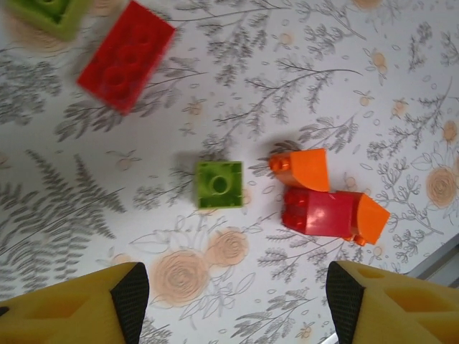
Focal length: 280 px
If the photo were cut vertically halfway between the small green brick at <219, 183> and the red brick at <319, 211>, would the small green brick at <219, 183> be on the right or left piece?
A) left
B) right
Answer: A
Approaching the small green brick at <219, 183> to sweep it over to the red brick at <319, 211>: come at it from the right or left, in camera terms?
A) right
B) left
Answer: B
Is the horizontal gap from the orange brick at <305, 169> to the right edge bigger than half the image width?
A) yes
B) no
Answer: B
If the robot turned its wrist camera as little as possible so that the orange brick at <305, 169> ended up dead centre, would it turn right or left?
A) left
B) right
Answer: B
